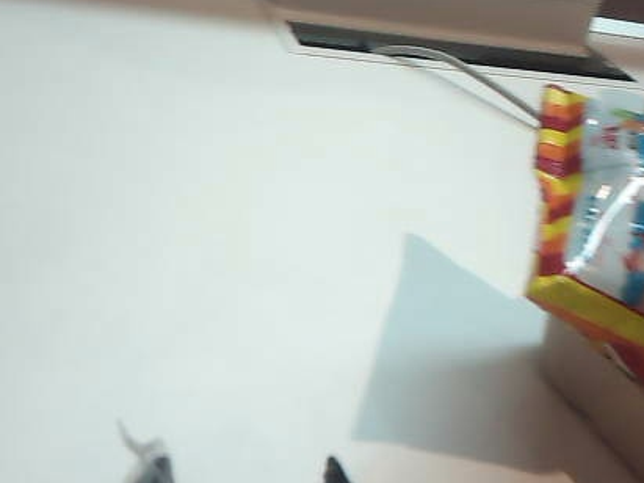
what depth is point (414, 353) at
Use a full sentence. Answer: Point (414, 353) has a depth from the camera of 33.0 centimetres.
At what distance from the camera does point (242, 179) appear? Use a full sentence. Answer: In this image, the depth of point (242, 179) is roughly 41.2 centimetres.
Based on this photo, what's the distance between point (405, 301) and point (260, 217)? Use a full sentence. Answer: The 3D distance between point (405, 301) and point (260, 217) comes to 9.1 centimetres.
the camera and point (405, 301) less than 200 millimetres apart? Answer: No.
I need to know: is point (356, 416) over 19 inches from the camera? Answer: No.
